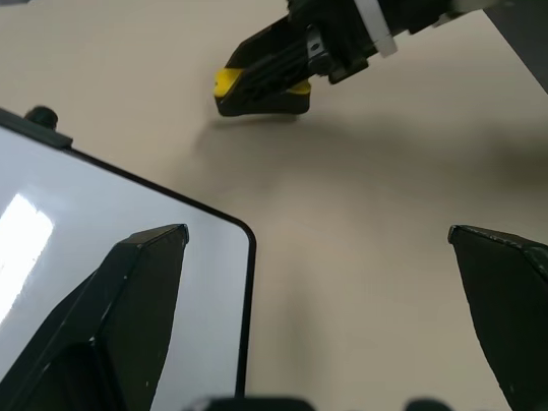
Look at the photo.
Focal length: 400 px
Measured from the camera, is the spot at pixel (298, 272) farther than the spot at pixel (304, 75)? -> No
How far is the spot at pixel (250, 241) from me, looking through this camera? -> 23.4 centimeters
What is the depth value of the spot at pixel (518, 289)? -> 7.3 centimeters
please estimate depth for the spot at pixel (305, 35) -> 23.7 centimeters
